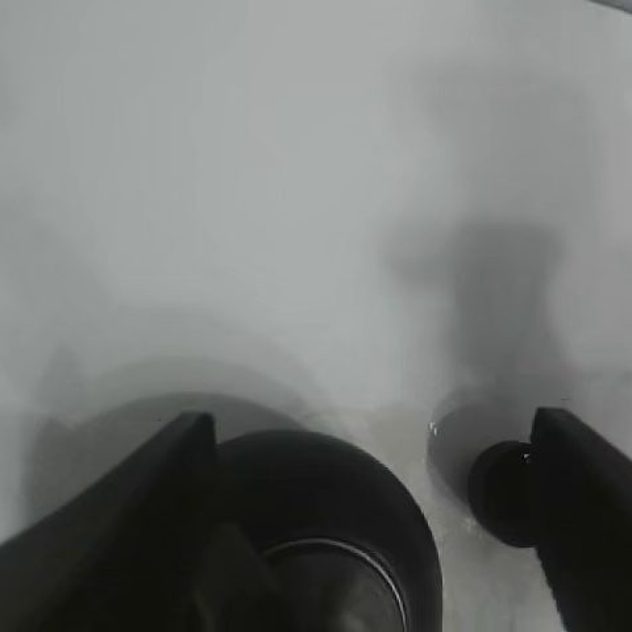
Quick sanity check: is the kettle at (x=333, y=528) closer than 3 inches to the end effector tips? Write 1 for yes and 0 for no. 0
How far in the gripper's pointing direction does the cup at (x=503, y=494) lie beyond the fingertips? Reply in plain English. Only counting the approach direction, the cup at (x=503, y=494) is forward of the fingertip plane by 7.5 inches.
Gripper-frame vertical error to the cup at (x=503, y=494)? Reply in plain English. The end-effector-frame vertical offset from the gripper line to the cup at (x=503, y=494) comes out to 6.3 inches down.
